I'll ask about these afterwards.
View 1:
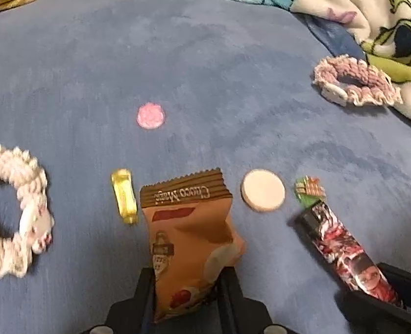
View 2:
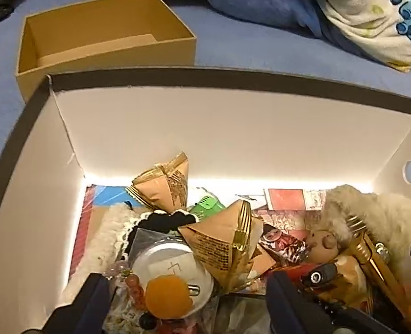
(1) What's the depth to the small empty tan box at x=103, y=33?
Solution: 0.416 metres from the camera.
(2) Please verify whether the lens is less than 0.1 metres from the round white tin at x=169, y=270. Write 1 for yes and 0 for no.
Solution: 0
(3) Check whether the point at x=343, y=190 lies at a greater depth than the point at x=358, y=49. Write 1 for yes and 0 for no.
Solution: 0
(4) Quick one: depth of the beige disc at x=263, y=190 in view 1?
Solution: The camera is 0.162 metres from the beige disc at x=263, y=190 in view 1.
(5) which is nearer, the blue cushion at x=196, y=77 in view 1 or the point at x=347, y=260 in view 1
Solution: The point at x=347, y=260 in view 1 is closer to the camera.
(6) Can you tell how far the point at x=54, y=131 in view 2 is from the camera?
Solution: Around 0.202 metres.
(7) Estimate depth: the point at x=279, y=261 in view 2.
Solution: Around 0.212 metres.
